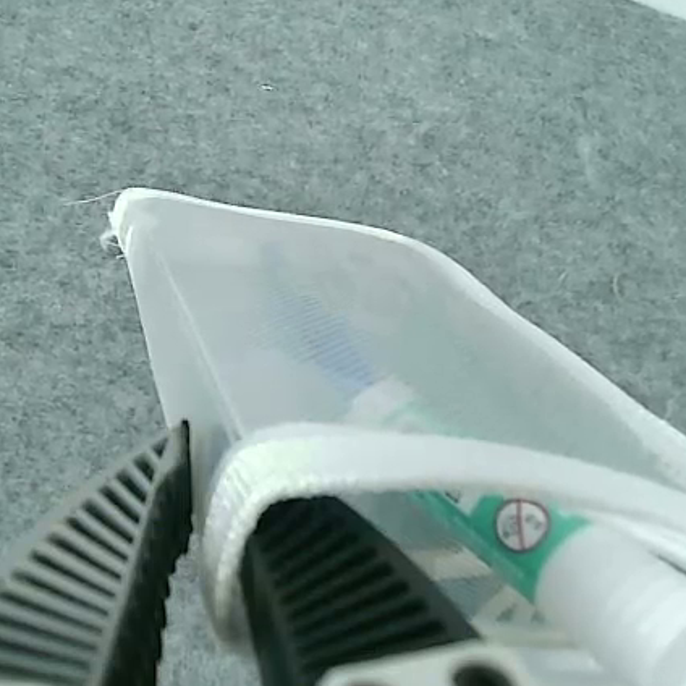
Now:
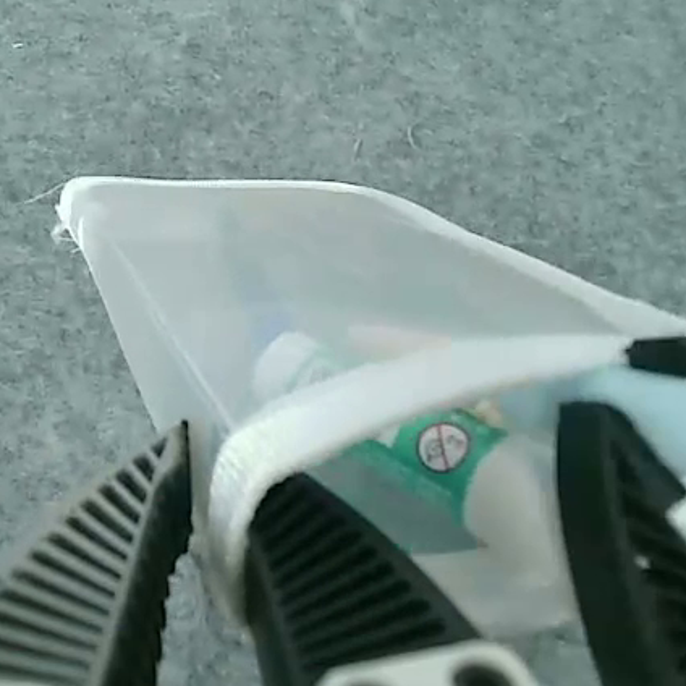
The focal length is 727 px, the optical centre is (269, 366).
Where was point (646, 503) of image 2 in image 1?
on the gripper
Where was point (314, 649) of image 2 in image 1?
on the gripper
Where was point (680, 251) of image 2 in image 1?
out of view
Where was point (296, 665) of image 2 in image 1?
on the gripper
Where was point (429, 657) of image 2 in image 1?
on the gripper
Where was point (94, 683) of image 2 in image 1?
on the gripper
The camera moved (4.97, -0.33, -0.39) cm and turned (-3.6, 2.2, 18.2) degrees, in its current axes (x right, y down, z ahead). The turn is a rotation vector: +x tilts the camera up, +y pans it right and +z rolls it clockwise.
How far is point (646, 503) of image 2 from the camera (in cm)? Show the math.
Match in image 1: it moves with the camera, so can't triangulate
Estimated depth ≈ 10.9 cm
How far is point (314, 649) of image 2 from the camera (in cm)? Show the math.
Match in image 1: it moves with the camera, so can't triangulate
Estimated depth ≈ 8.5 cm
